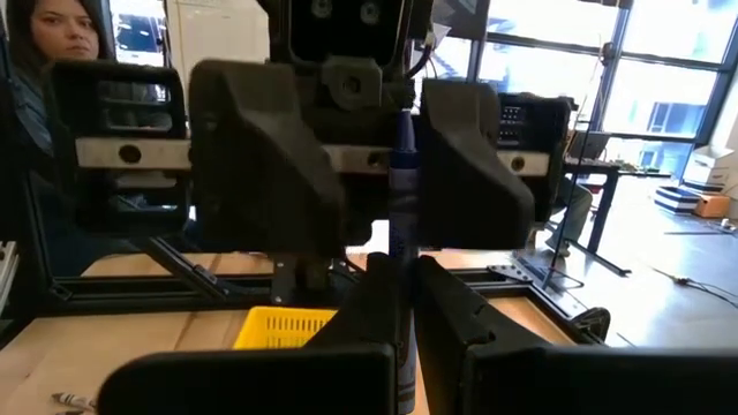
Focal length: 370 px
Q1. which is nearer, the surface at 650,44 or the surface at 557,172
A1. The surface at 557,172, by the look of it.

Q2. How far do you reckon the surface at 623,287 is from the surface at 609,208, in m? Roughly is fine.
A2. About 0.7 m.

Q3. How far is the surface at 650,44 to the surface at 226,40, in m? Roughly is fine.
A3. Around 4.2 m, point to point.

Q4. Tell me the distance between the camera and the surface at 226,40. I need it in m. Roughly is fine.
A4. It's 2.6 m away.

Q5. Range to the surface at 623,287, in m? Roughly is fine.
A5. Estimated at 2.7 m.

